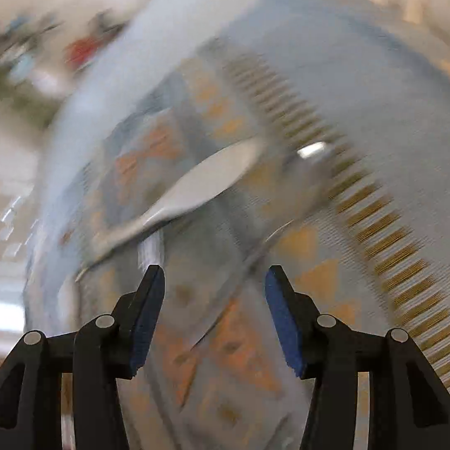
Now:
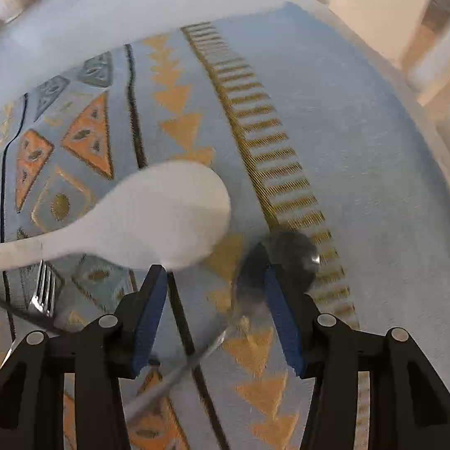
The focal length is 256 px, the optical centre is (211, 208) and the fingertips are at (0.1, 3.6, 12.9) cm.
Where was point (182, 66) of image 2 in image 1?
[209, 75]
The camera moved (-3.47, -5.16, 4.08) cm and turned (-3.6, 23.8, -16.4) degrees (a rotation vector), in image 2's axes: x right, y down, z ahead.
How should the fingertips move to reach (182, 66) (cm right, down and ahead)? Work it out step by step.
Same point in image 1: (209, 75)
Lens distortion: too large to triangulate
Estimated depth ≈ 19.3 cm
Right of the camera ≈ -2.4 cm
Down from the camera ≈ -12.1 cm
Offset = (right, down, depth) - fingertips = (-2.4, -12.1, 19.3) - (0.1, 3.6, 12.9) = (-2.5, -15.7, 6.4) cm
If I closed now, would that point be between the fingertips? no
